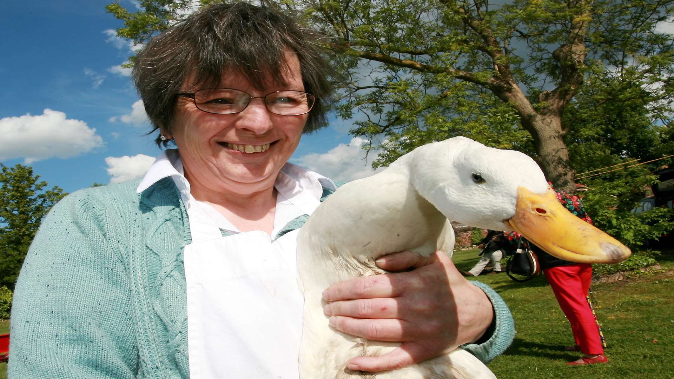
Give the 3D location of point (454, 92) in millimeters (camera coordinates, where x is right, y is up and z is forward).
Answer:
(2309, 1921, 8188)

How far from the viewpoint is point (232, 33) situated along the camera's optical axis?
1.56 metres

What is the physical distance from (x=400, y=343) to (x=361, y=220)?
1.37ft

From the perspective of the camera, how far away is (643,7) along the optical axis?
9.31m

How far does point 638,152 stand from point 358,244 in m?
23.7

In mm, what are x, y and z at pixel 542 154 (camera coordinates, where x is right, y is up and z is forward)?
(4502, 764, 9078)

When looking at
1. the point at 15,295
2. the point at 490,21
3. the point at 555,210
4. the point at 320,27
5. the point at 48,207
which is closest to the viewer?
the point at 555,210

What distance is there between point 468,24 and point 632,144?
12118 mm

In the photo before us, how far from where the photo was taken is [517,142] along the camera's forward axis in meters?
7.75

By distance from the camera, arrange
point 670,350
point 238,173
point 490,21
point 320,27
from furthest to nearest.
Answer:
point 490,21, point 670,350, point 320,27, point 238,173

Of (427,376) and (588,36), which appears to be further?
(588,36)

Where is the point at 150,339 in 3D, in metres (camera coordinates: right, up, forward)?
(-0.55, -0.44, 1.22)

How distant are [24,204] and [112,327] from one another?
61.0 feet

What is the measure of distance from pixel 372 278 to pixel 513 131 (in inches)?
287

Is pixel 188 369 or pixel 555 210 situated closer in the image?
pixel 555 210

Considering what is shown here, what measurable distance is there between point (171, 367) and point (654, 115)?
11.9 meters

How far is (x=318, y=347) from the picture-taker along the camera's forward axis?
133 centimetres

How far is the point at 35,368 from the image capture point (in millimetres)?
1094

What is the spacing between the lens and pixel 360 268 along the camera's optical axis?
1358 millimetres

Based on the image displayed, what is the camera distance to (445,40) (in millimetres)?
9336

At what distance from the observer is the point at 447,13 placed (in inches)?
371

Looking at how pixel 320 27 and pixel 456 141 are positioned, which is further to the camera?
pixel 320 27

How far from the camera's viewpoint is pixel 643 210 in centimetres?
1196
